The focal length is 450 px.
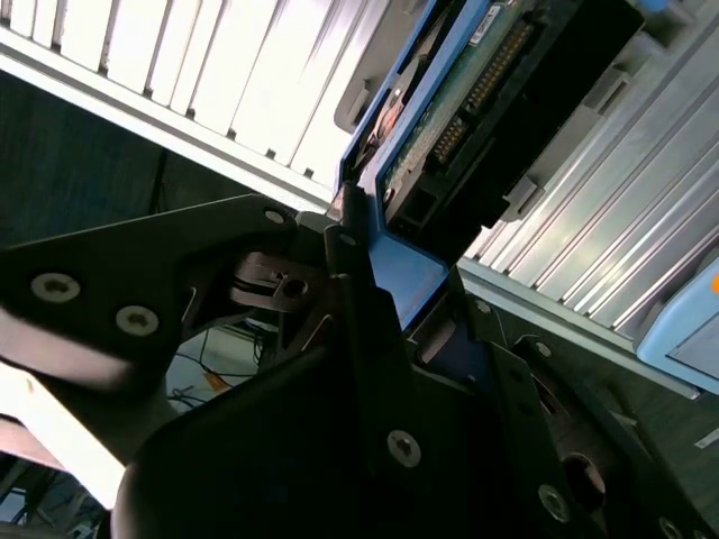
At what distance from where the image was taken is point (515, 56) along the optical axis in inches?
4.46

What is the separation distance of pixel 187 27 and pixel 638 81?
38.7cm

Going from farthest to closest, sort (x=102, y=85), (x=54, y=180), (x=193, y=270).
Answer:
(x=54, y=180) > (x=102, y=85) > (x=193, y=270)

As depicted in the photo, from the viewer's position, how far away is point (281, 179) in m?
0.436

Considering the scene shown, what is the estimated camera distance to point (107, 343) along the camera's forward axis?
66 mm

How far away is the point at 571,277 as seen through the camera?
48.6 cm

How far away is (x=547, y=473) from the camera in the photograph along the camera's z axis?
7.8 centimetres

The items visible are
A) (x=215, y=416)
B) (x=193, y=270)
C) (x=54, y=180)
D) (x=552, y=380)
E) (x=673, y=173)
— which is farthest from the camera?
(x=54, y=180)

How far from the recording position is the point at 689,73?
376 millimetres

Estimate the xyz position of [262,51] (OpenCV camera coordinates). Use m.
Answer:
(-0.082, -0.183, 0.377)

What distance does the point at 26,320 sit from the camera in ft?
0.208

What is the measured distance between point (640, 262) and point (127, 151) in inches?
50.27

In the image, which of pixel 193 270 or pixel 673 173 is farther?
pixel 673 173

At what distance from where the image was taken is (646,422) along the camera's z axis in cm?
177.9

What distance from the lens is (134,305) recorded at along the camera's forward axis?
0.239 ft

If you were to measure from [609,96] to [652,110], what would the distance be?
0.216 ft

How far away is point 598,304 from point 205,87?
473mm

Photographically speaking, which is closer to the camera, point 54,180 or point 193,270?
point 193,270

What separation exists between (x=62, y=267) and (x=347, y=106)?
347 millimetres

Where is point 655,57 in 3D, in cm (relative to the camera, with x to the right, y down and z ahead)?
(25.0, -17.5, 37.0)

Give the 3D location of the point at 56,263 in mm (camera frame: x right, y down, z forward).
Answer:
(-50, 0, 73)

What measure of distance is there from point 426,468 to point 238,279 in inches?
2.45

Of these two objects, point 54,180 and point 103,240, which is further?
point 54,180
